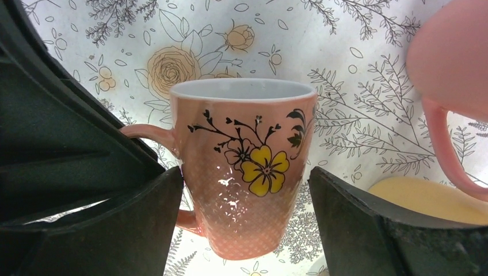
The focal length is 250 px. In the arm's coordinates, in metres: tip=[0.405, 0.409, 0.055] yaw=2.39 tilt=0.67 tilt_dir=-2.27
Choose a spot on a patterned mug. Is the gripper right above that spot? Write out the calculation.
Patterned mug: at (237, 139)
Spot straight below the gripper: (245, 171)
Offset right in the picture ≈ 0.000 m
Offset up in the picture ≈ 0.028 m
Picture right, in the arm's axes = (cos(yaw), sin(yaw)) = (cos(2.39), sin(2.39)) = (-0.731, 0.683)
Picture up, in the arm's axes = (-sin(yaw), cos(yaw)) = (-0.683, -0.731)
Move = offset right · picture right + offset up · picture up = 0.000 · (-0.731, 0.683) + 0.028 · (-0.683, -0.731) = (-0.019, -0.020) m
New position = tip + move = (0.405, 0.409) + (-0.019, -0.020) = (0.386, 0.389) m
Length of the move = √((-0.019)² + (-0.020)²) = 0.028 m
Lined up (within 0.02 m)? 0.028 ≥ 0.02, so no
